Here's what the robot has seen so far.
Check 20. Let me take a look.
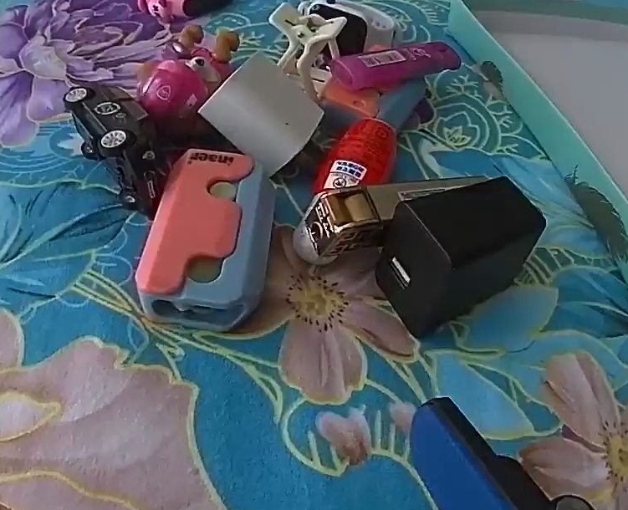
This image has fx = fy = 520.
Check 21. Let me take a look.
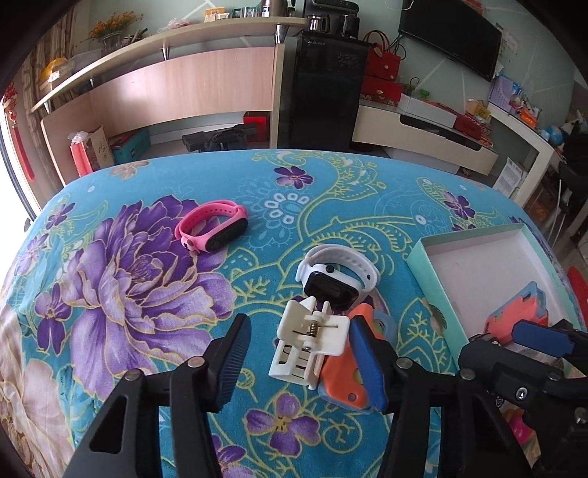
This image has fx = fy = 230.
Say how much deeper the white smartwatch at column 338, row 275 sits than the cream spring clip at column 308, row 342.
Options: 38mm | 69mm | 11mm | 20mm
38mm
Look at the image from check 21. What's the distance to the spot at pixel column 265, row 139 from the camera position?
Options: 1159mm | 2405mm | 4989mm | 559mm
1159mm
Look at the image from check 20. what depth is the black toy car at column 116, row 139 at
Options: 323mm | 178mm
178mm
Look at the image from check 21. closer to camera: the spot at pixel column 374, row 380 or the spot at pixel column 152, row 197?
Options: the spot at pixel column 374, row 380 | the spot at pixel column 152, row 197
the spot at pixel column 374, row 380
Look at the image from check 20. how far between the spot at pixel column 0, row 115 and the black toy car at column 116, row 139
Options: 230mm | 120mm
120mm
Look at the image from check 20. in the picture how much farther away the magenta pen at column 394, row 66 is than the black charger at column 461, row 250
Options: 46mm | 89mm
89mm
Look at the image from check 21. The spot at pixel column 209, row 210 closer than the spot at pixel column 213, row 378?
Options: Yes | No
No
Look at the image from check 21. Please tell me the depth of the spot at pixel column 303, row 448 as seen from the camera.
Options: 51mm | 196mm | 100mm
100mm
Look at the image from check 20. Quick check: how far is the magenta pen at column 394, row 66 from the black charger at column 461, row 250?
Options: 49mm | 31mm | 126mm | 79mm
126mm
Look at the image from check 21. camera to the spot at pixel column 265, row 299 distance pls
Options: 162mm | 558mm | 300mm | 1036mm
162mm
